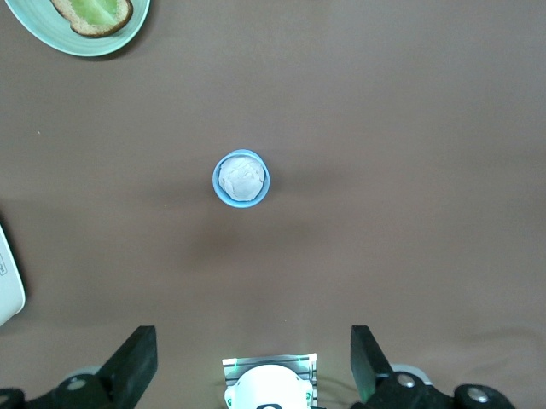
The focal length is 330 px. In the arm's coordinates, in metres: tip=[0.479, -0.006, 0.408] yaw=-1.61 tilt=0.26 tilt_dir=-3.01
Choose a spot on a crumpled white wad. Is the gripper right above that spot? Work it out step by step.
Crumpled white wad: pixel (241, 180)
Going straight down, the gripper lands at: (257, 170)
Offset right in the image ≈ -0.025 m
Offset up in the image ≈ -0.014 m
Image right, in the arm's axes = (cos(yaw), sin(yaw)) = (cos(-1.61), sin(-1.61)) = (-0.039, -0.999)
Image up, in the arm's axes = (-sin(yaw), cos(yaw)) = (0.999, -0.039)
Move = offset right · image right + offset up · image up = -0.025 · (-0.039, -0.999) + (-0.014) · (0.999, -0.039) = (-0.013, 0.026) m
Goal = tip + move = (0.479, -0.006) + (-0.013, 0.026) = (0.466, 0.020) m
Length of the move = √((-0.013)² + 0.026²) = 0.029 m
Lined up (within 0.02 m)? 0.029 ≥ 0.02, so no
